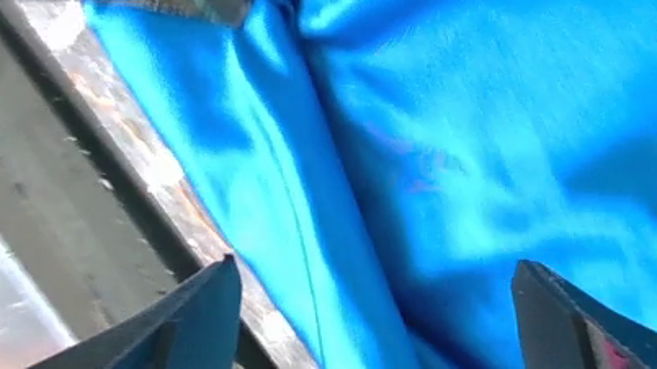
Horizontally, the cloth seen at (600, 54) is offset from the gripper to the right.
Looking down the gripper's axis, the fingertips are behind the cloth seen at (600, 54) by 2.0 in.
